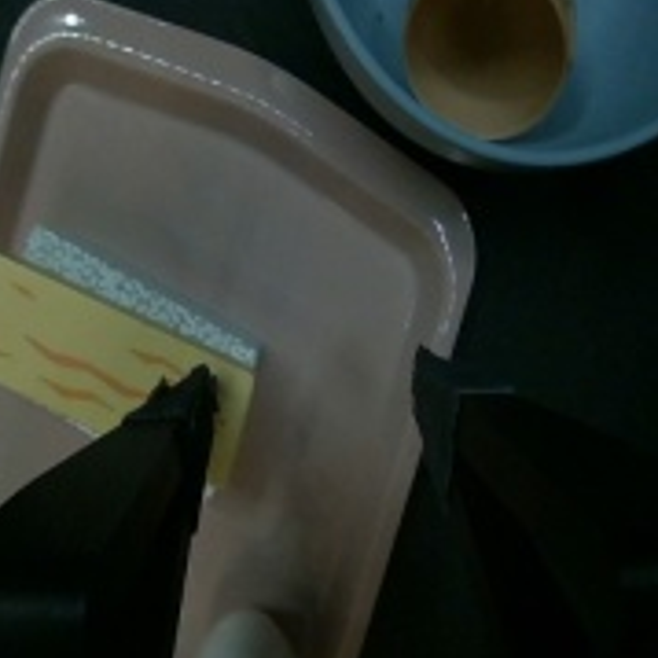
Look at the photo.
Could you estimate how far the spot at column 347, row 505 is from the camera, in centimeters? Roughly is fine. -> 17 cm
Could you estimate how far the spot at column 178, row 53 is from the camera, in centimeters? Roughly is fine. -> 16 cm
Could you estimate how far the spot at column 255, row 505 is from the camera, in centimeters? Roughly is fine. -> 17 cm
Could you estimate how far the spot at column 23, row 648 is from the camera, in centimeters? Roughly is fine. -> 7 cm
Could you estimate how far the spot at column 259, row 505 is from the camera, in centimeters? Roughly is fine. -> 17 cm
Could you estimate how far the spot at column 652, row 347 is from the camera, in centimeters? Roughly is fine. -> 17 cm
